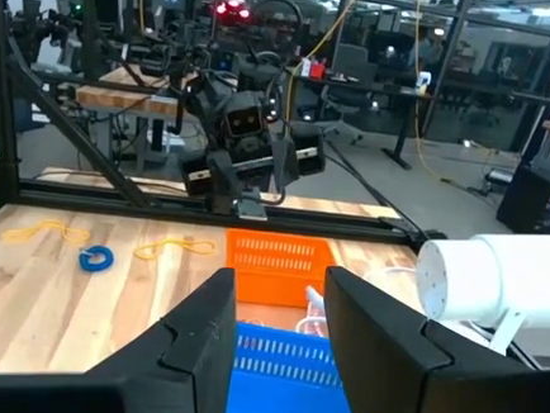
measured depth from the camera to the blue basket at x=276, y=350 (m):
0.425
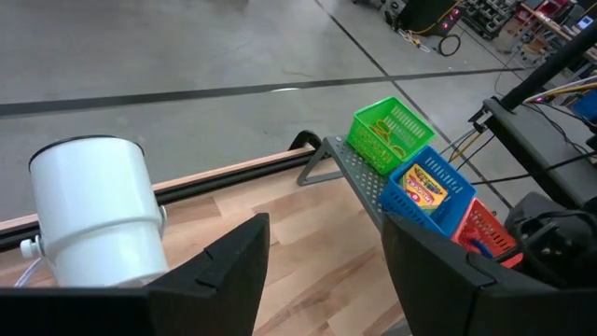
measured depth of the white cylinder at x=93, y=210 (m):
0.274
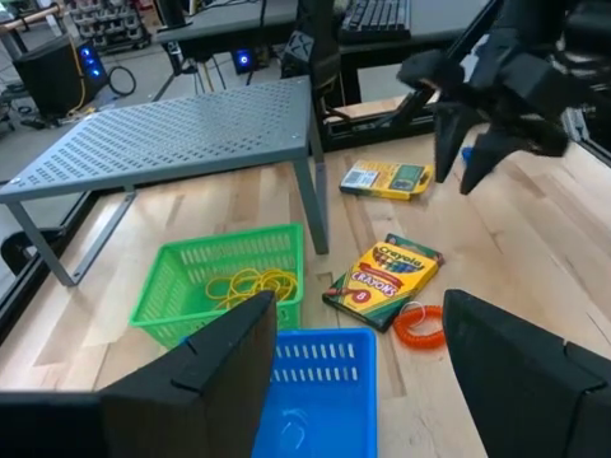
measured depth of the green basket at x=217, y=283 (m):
0.448
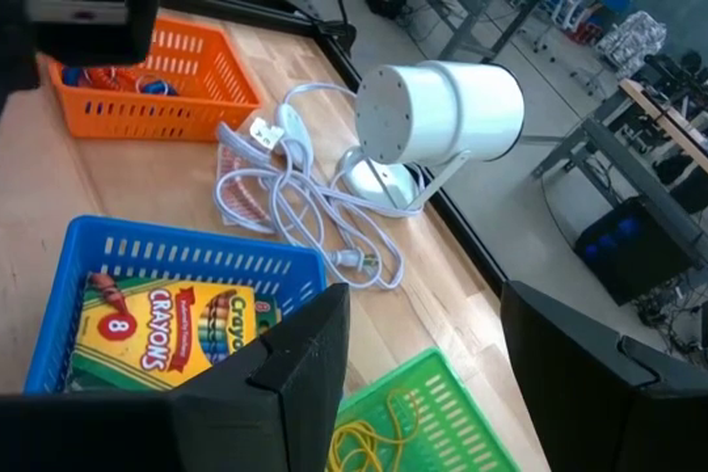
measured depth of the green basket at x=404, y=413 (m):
0.335
